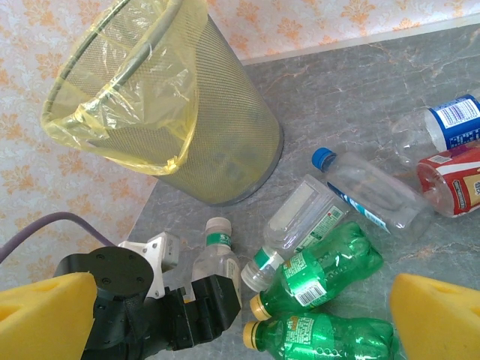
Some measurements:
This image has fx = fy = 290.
Measured from the gripper's fingertips, the closer of the green bottles seen at <322, 274> and the blue-labelled bottle seen at <454, 120> is the green bottles.
Looking at the bin seen at <225, 149> and the red-labelled bottle seen at <457, 176>, the one lying farther from the gripper's fingertips is the bin.
